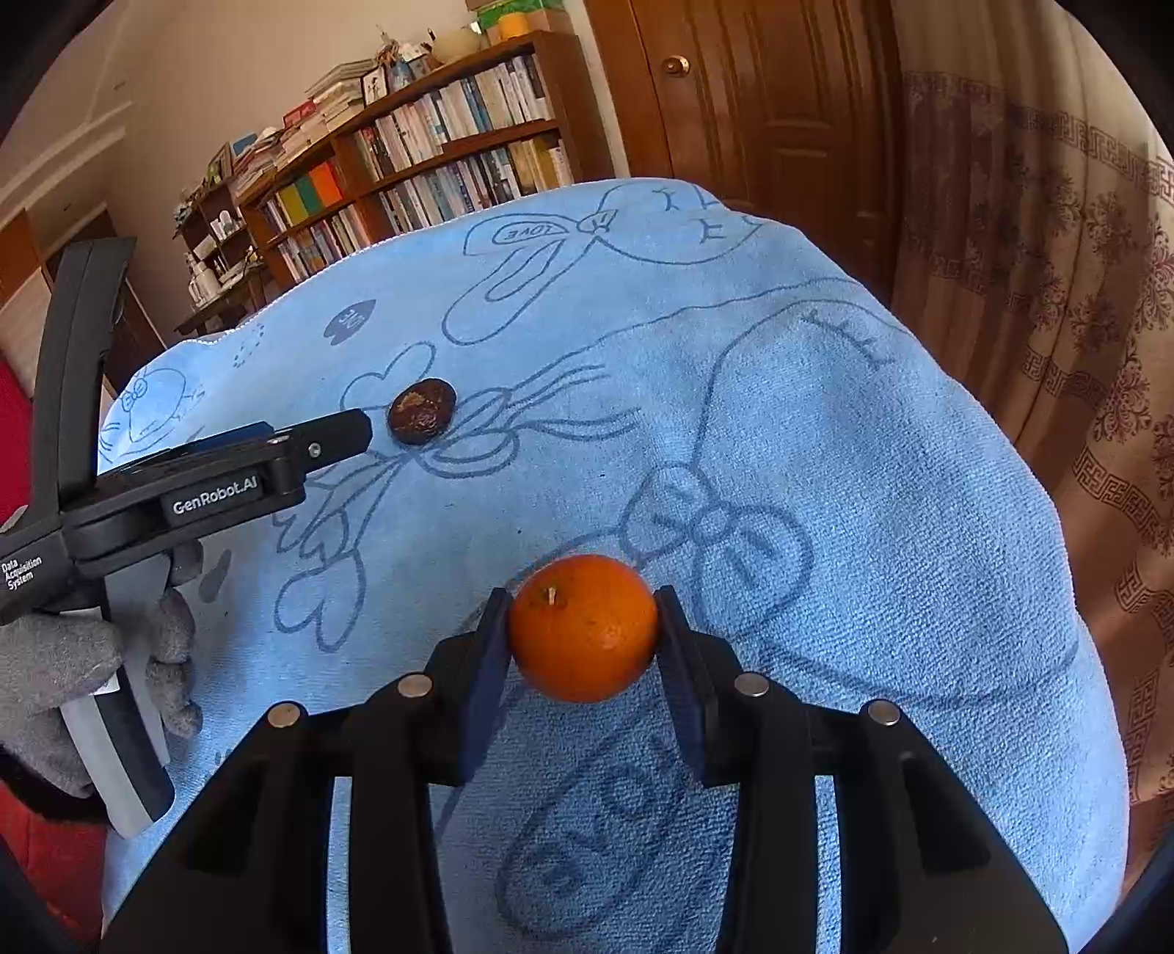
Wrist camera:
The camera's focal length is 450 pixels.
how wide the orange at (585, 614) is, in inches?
1.4 inches

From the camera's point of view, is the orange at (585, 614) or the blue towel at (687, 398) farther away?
the blue towel

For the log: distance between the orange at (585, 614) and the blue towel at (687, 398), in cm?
12.3 centimetres

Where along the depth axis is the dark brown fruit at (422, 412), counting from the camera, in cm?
21.7 centimetres

